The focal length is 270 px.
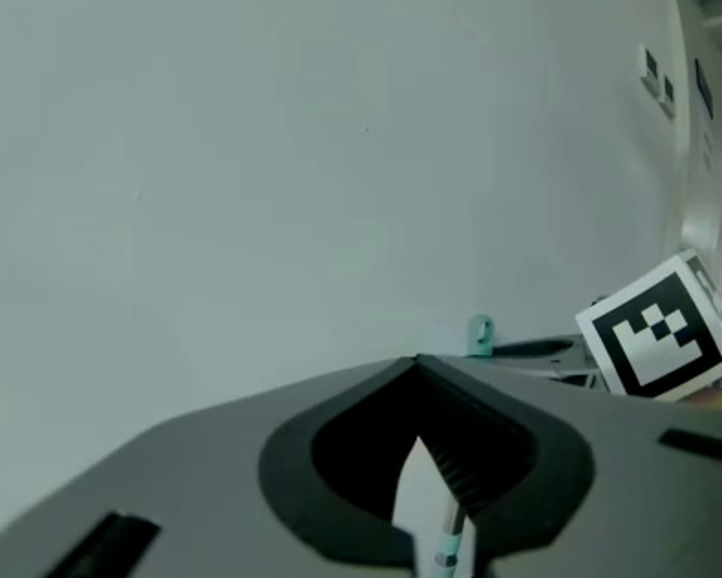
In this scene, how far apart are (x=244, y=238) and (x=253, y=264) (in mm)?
21

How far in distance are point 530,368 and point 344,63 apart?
0.270 m

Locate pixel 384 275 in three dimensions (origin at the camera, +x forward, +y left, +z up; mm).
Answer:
(246, -21, 12)

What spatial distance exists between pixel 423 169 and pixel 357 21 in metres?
0.145

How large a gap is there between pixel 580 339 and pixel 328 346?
21.2 centimetres

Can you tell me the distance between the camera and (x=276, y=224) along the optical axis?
0.211 m

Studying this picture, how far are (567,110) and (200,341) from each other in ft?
1.562

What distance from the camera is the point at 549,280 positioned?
1.019 feet

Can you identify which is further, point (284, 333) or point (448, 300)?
point (448, 300)

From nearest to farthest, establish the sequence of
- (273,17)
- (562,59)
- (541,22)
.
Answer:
(273,17) < (541,22) < (562,59)

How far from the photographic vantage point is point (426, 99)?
0.200 m

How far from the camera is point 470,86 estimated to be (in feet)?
0.669

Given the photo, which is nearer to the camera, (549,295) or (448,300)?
(448,300)

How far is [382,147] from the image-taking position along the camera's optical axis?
20.7cm

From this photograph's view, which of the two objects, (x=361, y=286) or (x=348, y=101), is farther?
(x=361, y=286)

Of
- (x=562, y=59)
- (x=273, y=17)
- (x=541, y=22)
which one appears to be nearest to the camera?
(x=273, y=17)

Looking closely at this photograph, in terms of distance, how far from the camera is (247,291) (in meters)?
0.223

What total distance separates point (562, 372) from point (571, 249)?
25.6 centimetres

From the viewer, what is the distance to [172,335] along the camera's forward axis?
0.221 metres

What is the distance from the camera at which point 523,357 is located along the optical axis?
0.191 m

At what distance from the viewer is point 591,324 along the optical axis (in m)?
0.118

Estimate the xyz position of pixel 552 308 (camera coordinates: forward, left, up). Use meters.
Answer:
(0.329, -0.259, -0.039)

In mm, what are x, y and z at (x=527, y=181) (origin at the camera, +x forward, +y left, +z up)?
(254, -185, 114)
